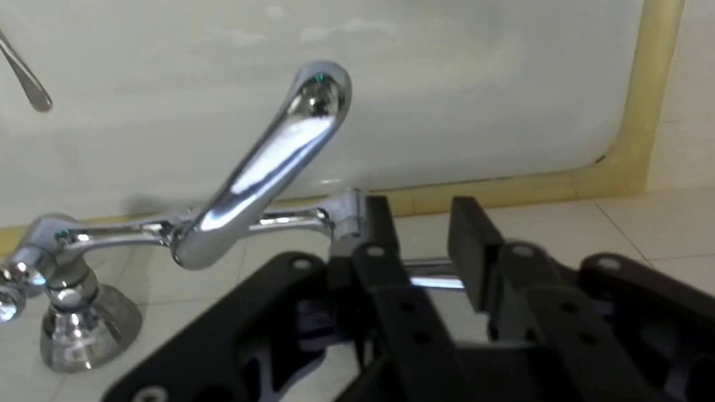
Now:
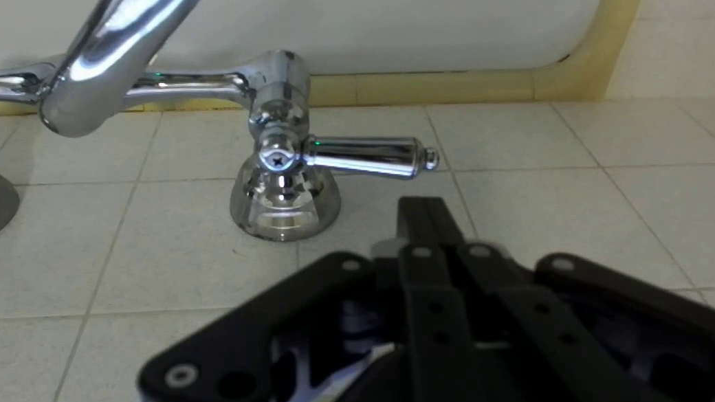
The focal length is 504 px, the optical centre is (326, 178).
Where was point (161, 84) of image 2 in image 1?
[260, 221]
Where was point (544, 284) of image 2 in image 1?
on the gripper
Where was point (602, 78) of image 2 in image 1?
[639, 175]
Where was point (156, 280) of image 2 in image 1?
hidden
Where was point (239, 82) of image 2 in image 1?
[321, 216]
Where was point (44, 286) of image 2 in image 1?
hidden
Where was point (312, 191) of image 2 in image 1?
hidden
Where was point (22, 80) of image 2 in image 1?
[160, 226]
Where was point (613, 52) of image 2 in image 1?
[645, 151]
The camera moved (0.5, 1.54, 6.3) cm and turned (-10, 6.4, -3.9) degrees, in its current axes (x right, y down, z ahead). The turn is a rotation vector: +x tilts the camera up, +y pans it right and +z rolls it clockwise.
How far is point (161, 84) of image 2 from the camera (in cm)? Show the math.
In image 1: (260, 221)
Lens distortion: small
Corrected for the turn = (260, 221) rotated by (10, -6.4, 3.9) degrees = (202, 126)
Parallax in y = 126 − 84 = 42 px
Pixels from centre = 126 − 178 = -52 px
Depth = (focal length × move down − pixels from centre × move ahead) ÷ parallax = (504 × 1.54 − (-52) × 6.3) ÷ 42 = (776.16 − (-327.6)) ÷ 42 = 1103.76 ÷ 42 = 26.3 cm
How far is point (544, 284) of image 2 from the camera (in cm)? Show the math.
In image 1: it moves with the camera, so can't triangulate
Depth by eye ≈ 11.3 cm
